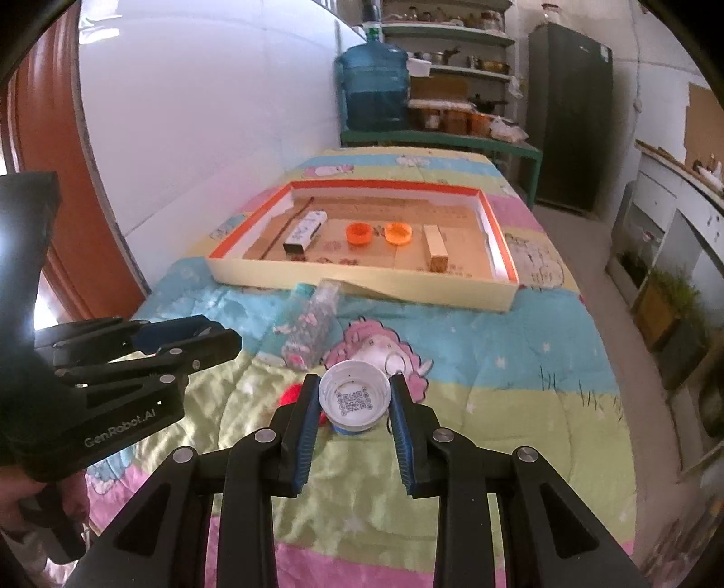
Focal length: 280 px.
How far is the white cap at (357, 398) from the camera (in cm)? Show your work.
Actual size ≈ 3.1 cm
Opposite edges: (339, 363), (373, 427)
Size in pixels = sqrt((373 - 339)^2 + (427 - 363)^2) = 72 px
Depth = focal length * actual size / size in pixels = 280 * 3.1 / 72 = 12.1 cm
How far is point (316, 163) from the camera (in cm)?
62.8
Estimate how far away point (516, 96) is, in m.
1.282
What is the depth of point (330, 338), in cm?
21.5
